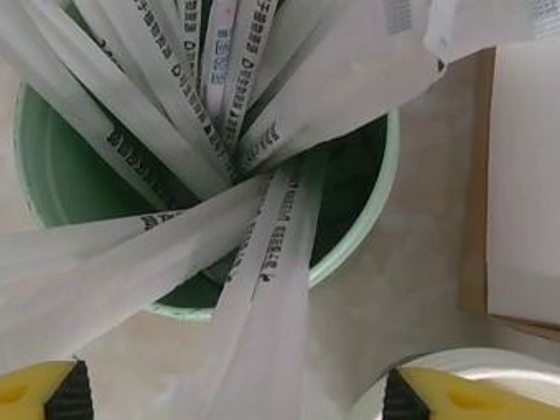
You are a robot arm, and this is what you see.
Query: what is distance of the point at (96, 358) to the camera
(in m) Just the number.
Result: 0.322
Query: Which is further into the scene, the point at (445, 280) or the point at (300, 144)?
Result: point at (445, 280)
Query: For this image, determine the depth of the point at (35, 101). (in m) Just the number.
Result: 0.177
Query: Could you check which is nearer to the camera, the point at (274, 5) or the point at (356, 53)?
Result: point at (356, 53)
